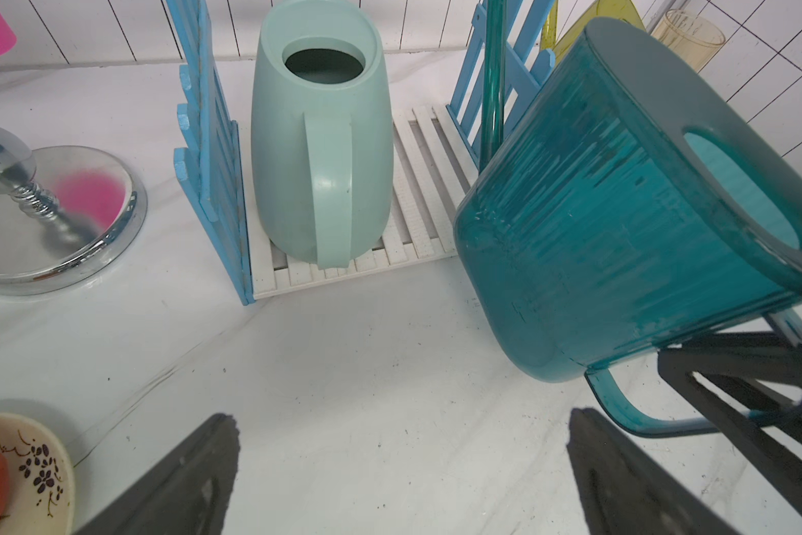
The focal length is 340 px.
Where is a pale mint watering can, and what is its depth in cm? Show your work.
Pixel: (321, 103)
Edges: (253, 94), (388, 94)
Size in pixels = 388 - 253 = 135 px
Actual size ≈ 9.1 cm
Depth = focal length · actual size / size in pixels = 340 · 9.1 / 135 = 22.9 cm
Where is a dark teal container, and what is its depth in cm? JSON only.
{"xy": [641, 229], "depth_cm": 17.4}
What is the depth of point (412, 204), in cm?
38.2
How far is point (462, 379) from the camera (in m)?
0.310
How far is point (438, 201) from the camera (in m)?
0.397
